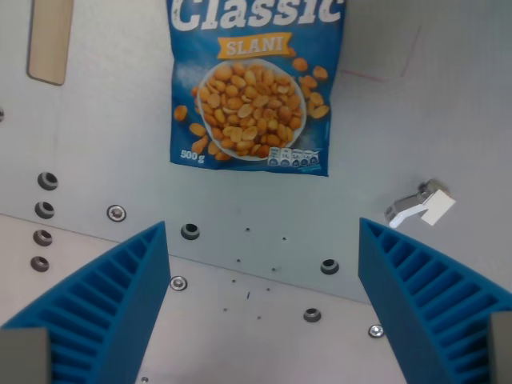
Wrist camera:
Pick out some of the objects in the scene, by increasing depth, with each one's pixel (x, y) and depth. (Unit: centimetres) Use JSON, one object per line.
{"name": "blue peanut bag", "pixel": [253, 81], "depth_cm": 37.0}
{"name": "wooden block", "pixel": [51, 21], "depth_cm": 38.7}
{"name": "silver metal latch", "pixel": [432, 199], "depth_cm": 42.1}

